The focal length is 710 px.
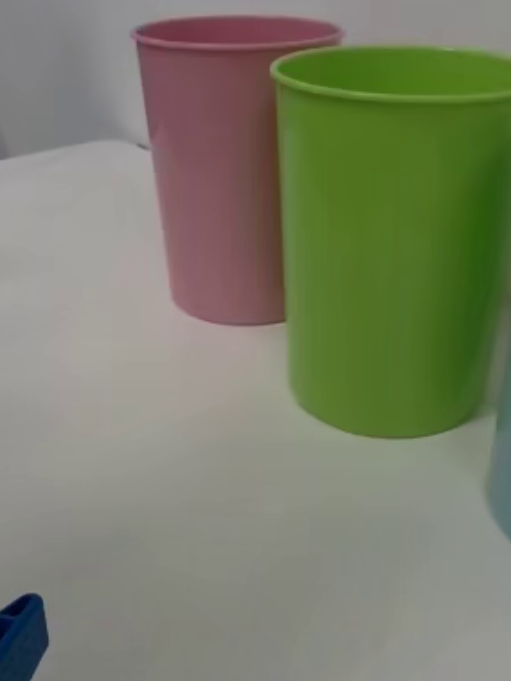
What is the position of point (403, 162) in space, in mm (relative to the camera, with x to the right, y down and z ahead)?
(79, -94, 380)

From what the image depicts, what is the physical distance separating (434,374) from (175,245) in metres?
0.267

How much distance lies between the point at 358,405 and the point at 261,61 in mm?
246

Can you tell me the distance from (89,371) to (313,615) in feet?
0.959

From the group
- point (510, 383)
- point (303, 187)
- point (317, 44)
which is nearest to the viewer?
point (510, 383)

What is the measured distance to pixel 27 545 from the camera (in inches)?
16.04

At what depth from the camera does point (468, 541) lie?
392mm

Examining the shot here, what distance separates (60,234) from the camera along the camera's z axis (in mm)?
816

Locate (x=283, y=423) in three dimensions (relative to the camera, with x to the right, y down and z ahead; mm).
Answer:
(20, 59, 498)

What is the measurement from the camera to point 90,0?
3.340 ft

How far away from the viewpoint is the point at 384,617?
35.0cm

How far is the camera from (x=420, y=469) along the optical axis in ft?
1.472

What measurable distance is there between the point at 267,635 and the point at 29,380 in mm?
305

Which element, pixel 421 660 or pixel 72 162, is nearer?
pixel 421 660

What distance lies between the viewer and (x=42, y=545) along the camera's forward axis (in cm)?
40.7

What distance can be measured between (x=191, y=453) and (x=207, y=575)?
0.108 m

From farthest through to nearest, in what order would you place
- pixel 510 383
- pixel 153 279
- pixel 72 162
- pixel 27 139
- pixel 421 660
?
pixel 27 139 > pixel 72 162 > pixel 153 279 > pixel 510 383 > pixel 421 660

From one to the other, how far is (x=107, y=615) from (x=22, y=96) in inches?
45.05

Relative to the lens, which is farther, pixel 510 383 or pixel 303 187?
pixel 303 187

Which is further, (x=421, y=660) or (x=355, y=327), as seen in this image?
(x=355, y=327)

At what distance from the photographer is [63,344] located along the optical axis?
1.991 ft

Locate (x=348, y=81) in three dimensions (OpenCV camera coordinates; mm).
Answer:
(64, -176, 497)

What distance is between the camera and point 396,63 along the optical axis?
496mm
